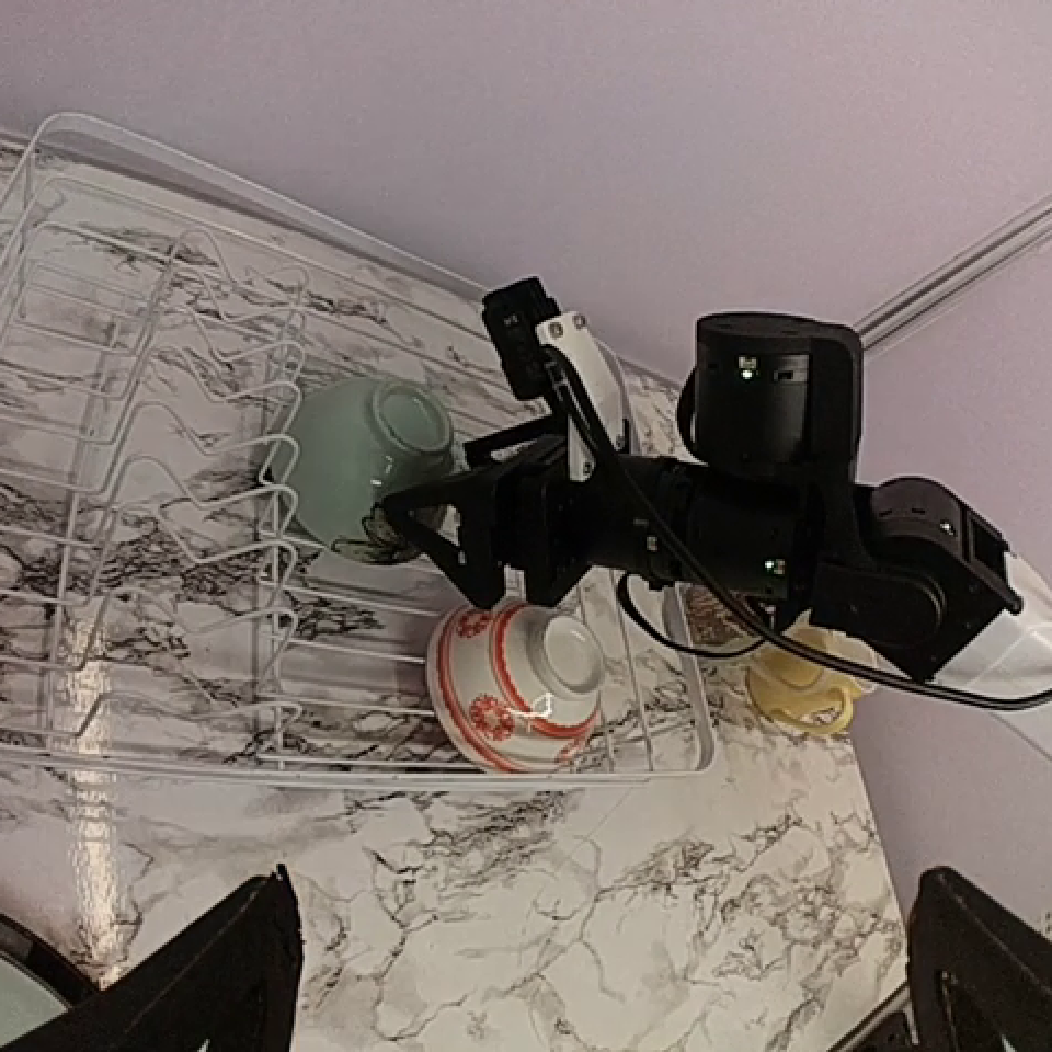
Input: Find the true width of the small red-and-white patterned bowl seen at [516, 673]. (in cm)
Output: 9.3
Input: Which has the larger distance to the camera, the dish rack or the smooth pale green cup?
Output: smooth pale green cup
